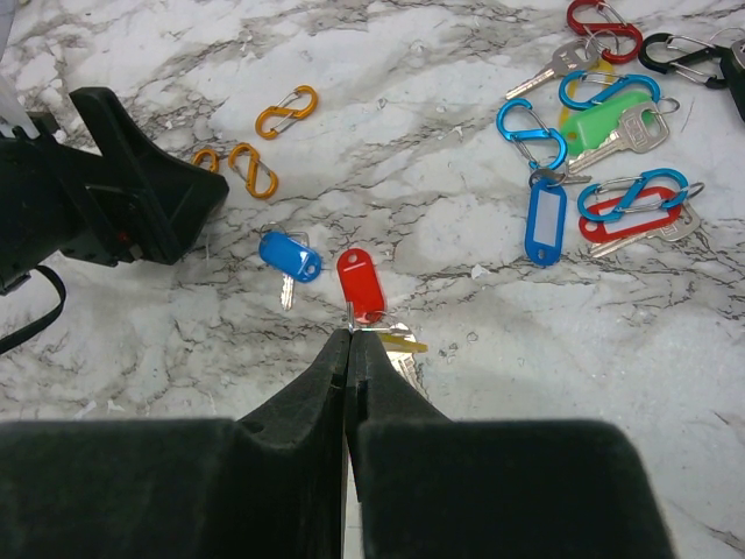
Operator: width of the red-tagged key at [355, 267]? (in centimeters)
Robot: The red-tagged key at [355, 267]: about 2.1 centimeters.
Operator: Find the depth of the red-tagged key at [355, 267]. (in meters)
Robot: Around 0.283 meters.
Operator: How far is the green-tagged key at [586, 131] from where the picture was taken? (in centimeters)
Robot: Roughly 24.9 centimeters from the viewpoint.
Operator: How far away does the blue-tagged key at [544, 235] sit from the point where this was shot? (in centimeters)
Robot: About 24.5 centimeters from the camera.
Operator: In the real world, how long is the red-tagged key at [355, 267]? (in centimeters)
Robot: I make the red-tagged key at [355, 267] about 4.9 centimeters.
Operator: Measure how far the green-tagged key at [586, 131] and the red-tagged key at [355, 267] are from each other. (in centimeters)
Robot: ~15.1 centimeters
